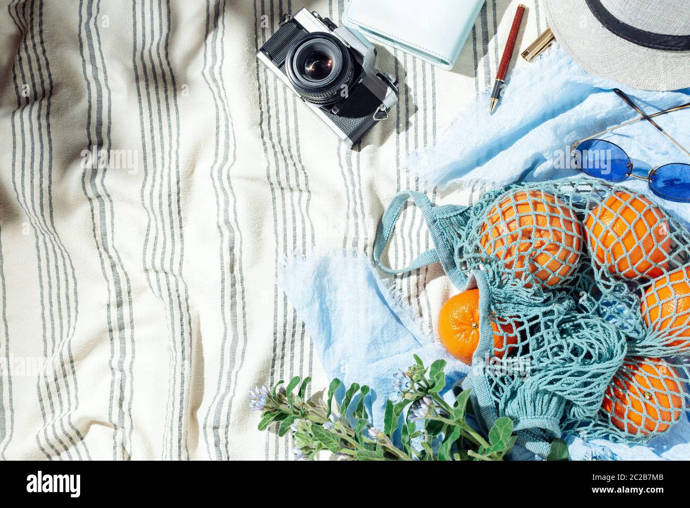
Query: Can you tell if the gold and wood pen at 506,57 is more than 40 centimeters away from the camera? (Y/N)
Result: Y
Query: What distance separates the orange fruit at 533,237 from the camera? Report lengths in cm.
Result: 68.1 centimeters
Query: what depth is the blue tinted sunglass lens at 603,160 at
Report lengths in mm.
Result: 767 millimeters
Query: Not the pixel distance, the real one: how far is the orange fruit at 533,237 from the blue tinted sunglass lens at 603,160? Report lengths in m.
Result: 0.145 meters
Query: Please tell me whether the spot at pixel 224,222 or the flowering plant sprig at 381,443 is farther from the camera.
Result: the spot at pixel 224,222
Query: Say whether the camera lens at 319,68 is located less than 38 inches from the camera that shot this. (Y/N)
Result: Y
